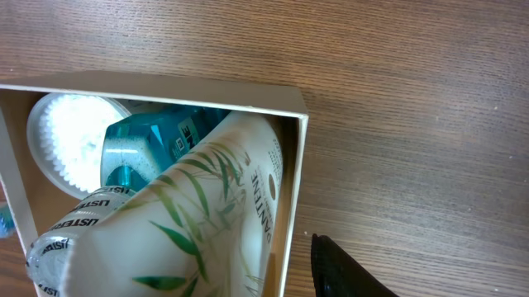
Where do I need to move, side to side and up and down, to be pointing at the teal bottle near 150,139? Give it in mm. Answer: 57 mm left / 19 mm up.
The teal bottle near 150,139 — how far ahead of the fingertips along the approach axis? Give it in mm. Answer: 53 mm.
